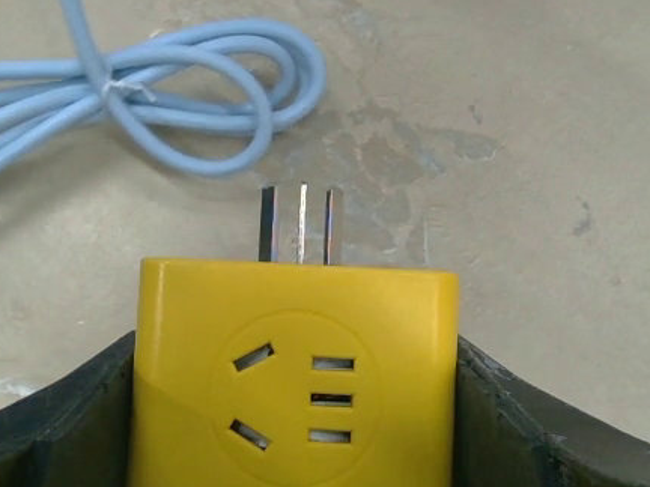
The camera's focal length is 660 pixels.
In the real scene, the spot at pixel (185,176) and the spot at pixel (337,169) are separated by 2.7 inches, point to point.
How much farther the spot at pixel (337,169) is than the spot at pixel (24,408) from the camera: 8.0 inches.
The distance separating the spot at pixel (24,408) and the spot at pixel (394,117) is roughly 9.4 inches.
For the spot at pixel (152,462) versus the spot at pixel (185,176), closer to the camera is the spot at pixel (152,462).
